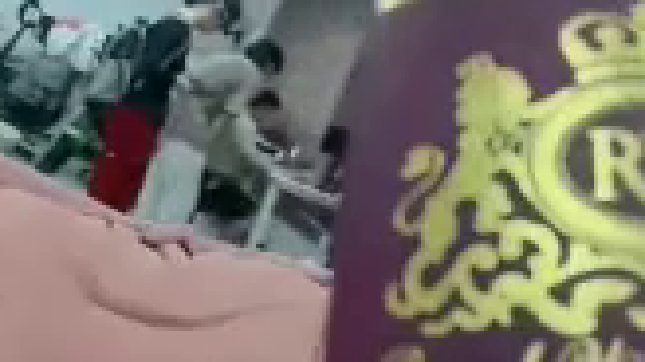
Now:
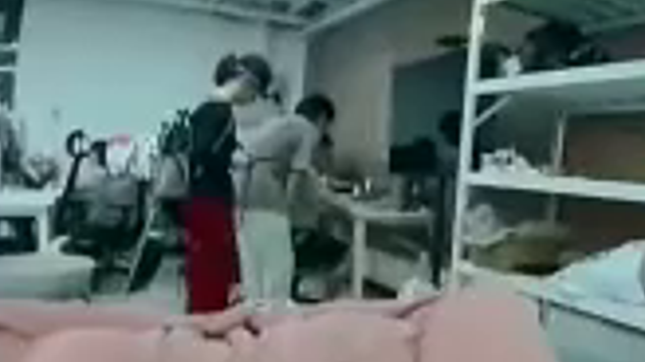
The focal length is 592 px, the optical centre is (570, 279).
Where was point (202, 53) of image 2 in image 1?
out of view
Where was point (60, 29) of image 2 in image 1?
out of view
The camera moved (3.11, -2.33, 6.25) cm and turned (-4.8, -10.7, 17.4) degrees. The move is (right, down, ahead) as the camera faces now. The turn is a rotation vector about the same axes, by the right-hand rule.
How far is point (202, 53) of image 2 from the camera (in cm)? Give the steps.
In image 1: out of view, so can't triangulate
Depth by eye ≈ 492.5 cm
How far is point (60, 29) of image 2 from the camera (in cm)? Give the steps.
In image 1: out of view, so can't triangulate
Depth by eye ≈ 397.0 cm
